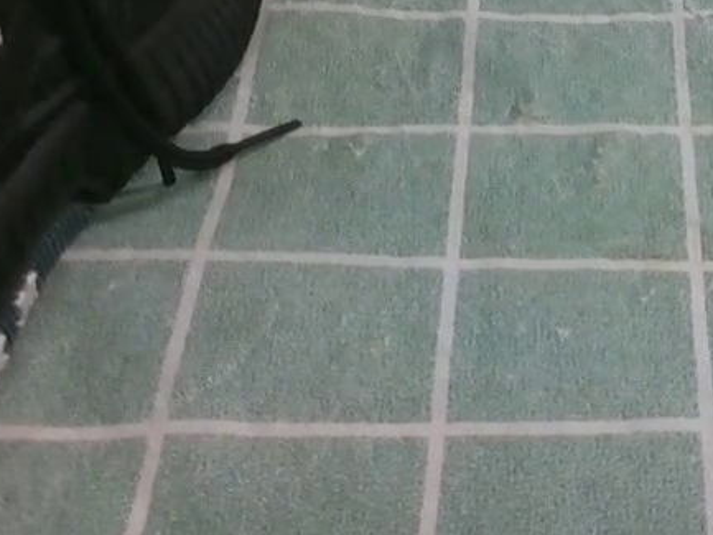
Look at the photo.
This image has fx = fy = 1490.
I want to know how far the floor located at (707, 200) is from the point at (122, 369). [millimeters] Around 124 millimeters, point to point.
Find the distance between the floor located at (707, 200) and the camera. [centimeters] Somewhere near 31.6 centimeters.
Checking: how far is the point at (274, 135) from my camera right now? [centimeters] It's roughly 34.7 centimeters from the lens.
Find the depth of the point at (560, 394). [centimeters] The depth is 28.4 centimeters.
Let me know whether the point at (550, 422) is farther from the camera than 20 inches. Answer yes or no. no
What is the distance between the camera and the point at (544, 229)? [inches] I'd estimate 12.4 inches.
